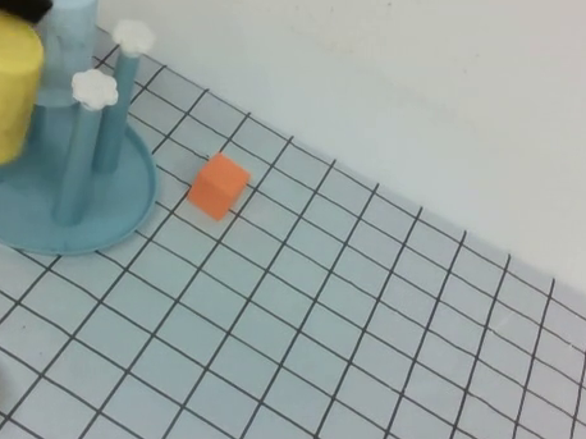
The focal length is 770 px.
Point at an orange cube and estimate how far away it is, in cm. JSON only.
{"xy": [221, 179], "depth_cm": 65.5}
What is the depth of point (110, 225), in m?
0.63
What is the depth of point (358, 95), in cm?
70.1
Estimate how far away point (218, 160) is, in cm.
66.5
